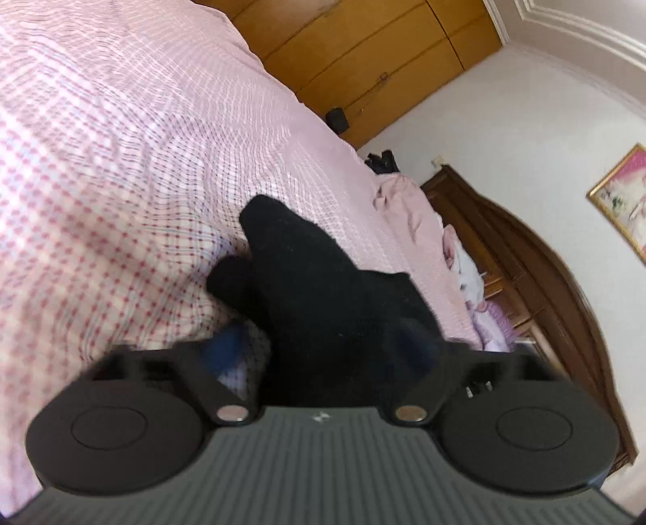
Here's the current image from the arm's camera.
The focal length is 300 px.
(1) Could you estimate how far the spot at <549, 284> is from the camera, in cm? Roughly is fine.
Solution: roughly 139 centimeters
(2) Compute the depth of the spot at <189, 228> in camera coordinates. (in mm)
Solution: roughly 169 millimeters
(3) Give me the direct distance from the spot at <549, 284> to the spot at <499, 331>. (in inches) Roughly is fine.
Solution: roughly 20 inches
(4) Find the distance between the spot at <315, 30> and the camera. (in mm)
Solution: roughly 2248 millimeters
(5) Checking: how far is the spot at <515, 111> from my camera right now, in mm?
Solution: roughly 2223 millimeters
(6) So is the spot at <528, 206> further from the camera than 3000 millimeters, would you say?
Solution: no
